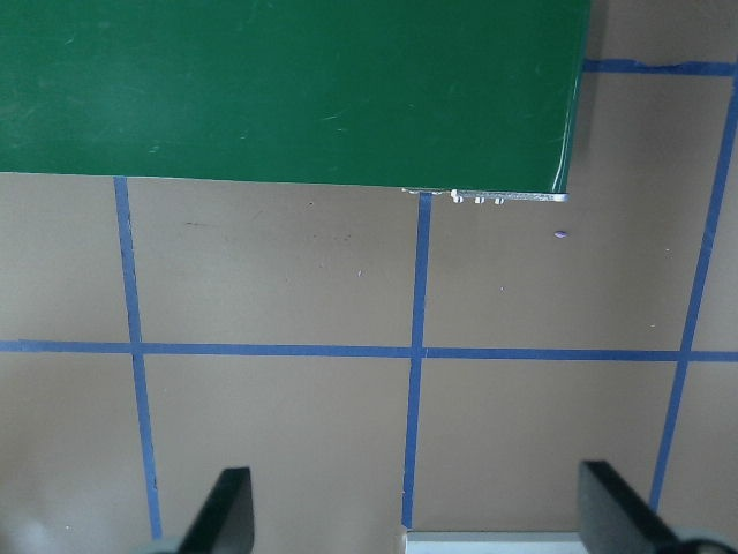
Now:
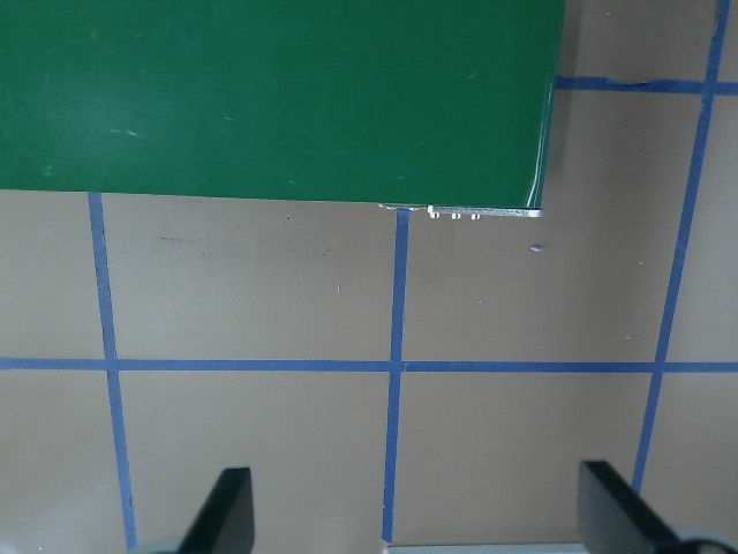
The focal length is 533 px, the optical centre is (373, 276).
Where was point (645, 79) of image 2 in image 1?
[674, 61]
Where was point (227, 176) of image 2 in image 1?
[251, 159]
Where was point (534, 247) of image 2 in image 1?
[558, 233]
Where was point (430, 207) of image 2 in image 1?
[454, 191]
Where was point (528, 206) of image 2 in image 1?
[553, 190]
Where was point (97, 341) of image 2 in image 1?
[122, 324]
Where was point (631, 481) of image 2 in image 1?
[652, 473]
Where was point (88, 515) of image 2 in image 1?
[113, 495]
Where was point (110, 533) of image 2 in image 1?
[134, 514]
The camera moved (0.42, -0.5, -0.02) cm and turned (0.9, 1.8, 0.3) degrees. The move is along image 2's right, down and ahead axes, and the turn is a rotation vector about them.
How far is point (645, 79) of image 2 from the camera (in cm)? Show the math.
Same point in image 1: (674, 61)
Lens distortion: small
Corrected for the turn = (674, 61) rotated by (-0.9, -1.8, -0.3) degrees = (649, 73)
Disparity in y = 73 - 79 = -6 px, too small to triangulate
Depth ≈ 41.5 cm
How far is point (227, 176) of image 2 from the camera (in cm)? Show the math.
Same point in image 1: (251, 159)
Lens distortion: small
Corrected for the turn = (251, 159) rotated by (-0.9, -1.8, -0.3) degrees = (233, 168)
Disparity in y = 168 - 176 = -8 px, too small to triangulate
Depth ≈ 35.0 cm
